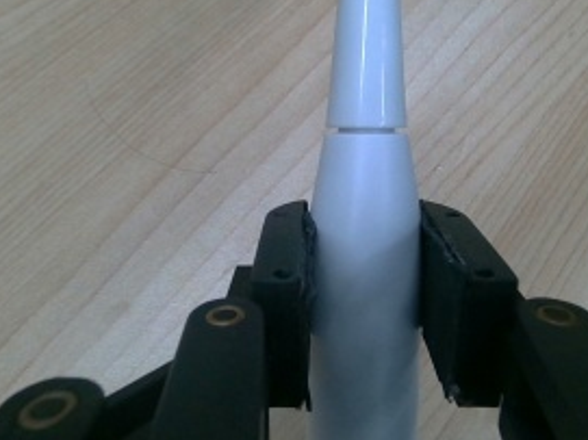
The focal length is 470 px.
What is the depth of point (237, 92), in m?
0.17
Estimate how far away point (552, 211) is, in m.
0.16
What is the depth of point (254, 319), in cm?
7.1
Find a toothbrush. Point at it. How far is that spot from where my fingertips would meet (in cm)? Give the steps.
Where the fingertips would meet: at (352, 246), depth: about 11.4 cm
Toothbrush: at (365, 198), depth: about 9.2 cm
Forward = object depth - fingertip depth = 9.2 - 11.4 = -2.2 cm
Right of the fingertips: about 0.1 cm
Down from the fingertips: about -1.1 cm
Total distance = sqrt(forward^2 + right^2 + down^2) = sqrt((-2.2)^2 + 0.1^2 + (-1.1)^2) = 2.5 cm
